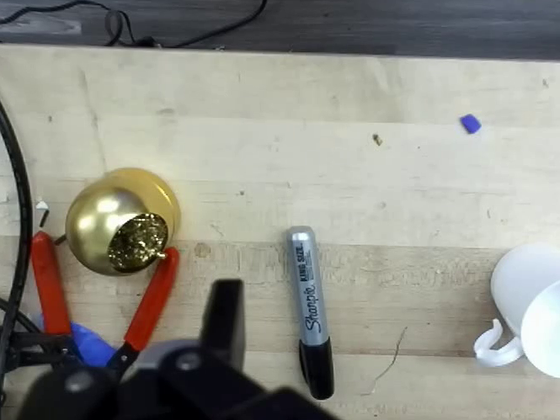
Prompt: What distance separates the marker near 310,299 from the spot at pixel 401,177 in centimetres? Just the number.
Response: 11.1

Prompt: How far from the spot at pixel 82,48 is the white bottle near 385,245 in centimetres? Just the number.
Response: white bottle not found

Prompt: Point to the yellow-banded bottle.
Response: can't see any yellow-banded bottle

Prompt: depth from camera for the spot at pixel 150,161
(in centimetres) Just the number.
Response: 44.9

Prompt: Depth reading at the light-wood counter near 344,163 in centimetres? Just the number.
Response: 44.6

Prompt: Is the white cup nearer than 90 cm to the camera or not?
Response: yes

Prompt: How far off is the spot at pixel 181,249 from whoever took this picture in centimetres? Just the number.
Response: 46.6

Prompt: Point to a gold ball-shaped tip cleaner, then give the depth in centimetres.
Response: 112,218, 39.4 cm

